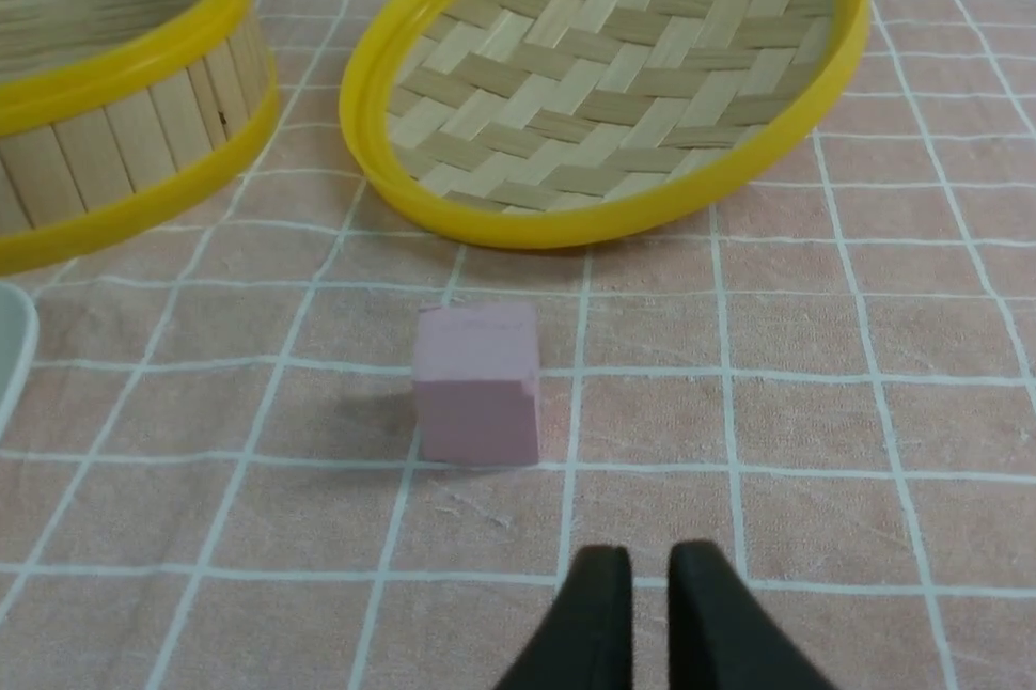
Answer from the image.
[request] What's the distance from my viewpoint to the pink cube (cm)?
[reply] 27
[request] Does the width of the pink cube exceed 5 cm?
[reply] No
